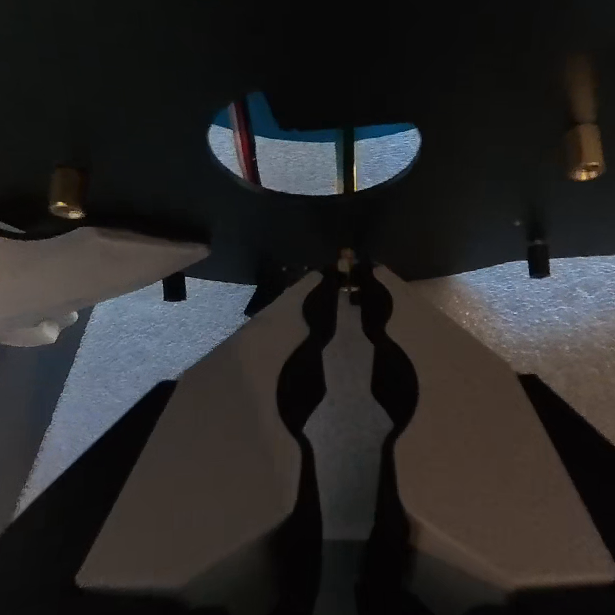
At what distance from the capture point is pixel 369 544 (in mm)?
133

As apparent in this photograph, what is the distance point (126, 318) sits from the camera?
0.641 ft

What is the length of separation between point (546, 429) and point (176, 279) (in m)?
0.11

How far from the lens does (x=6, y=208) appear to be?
0.13 metres

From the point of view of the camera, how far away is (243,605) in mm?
70

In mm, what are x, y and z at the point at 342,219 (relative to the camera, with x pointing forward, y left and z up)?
(134, -9, 21)

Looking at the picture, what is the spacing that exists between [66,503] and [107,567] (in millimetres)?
13

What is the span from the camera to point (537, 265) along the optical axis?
0.14m

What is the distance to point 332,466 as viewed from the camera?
0.15m

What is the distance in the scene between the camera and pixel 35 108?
96 millimetres

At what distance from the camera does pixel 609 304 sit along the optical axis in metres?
0.15

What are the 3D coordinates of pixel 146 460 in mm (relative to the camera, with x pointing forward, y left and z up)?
(82, 23, -22)

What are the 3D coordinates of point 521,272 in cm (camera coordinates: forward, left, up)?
(16.4, -6.7, 1.0)

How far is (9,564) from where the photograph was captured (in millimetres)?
69
